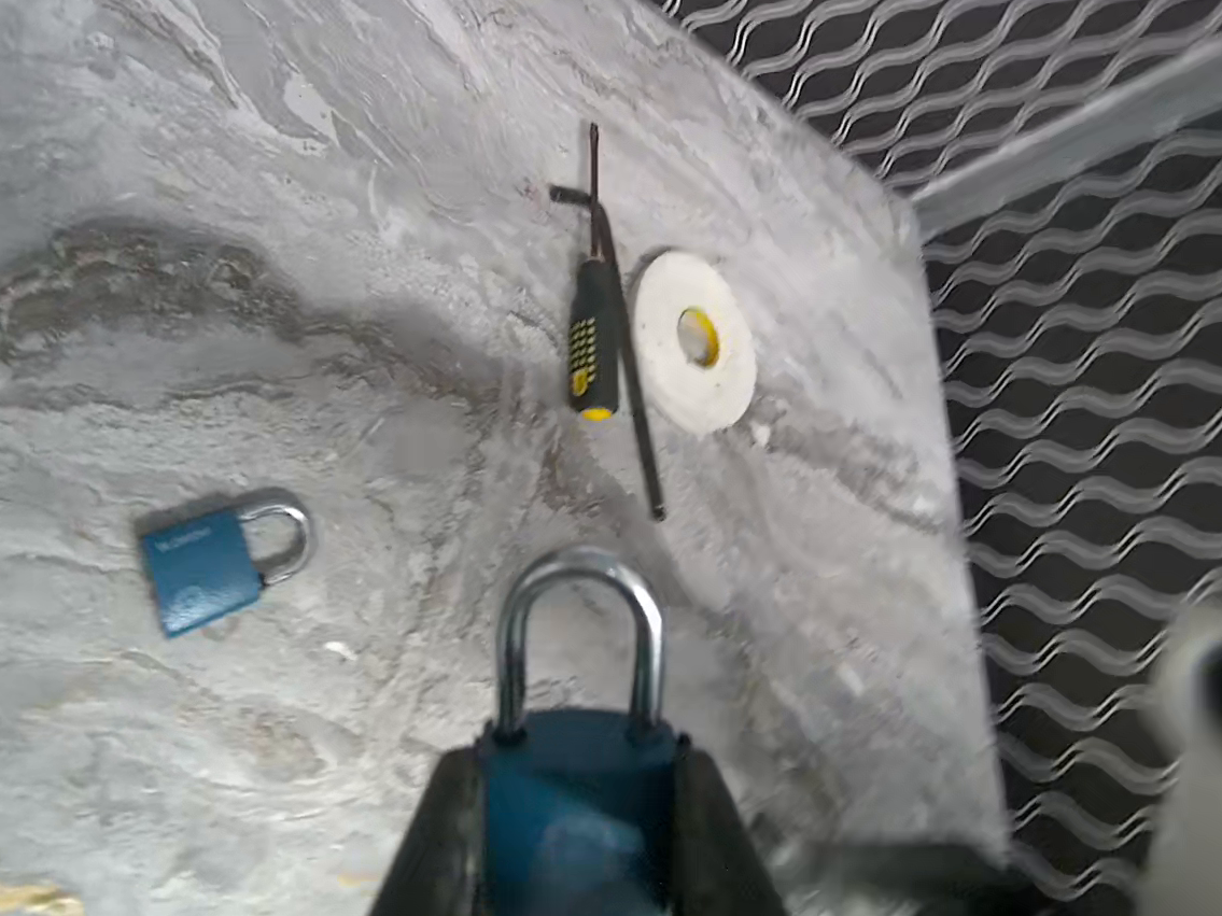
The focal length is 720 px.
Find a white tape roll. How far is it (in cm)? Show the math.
Position in the image: (691, 337)
Endpoints: (670, 251), (714, 429)
Span in the image = sqrt((714 - 670)^2 + (429 - 251)^2) = 183 px
Actual span: about 11.9 cm
Distance from the camera = focal length * actual span / span in the image = 720 * 11.9 / 183 = 46.8 cm
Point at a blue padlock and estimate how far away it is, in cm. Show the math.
Position in the image: (576, 767)
Endpoints: (478, 744), (678, 744)
Span in the image = 678 - 478 = 200 px
Actual span: about 2.5 cm
Distance from the camera = focal length * actual span / span in the image = 720 * 2.5 / 200 = 9.0 cm
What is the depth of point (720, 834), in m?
0.075
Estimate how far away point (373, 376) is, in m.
0.351
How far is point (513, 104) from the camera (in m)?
0.457
